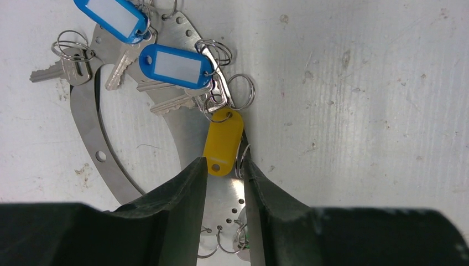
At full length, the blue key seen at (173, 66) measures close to 2 in.
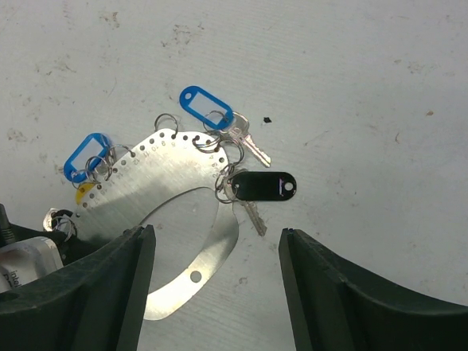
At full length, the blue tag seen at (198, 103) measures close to 2 in.
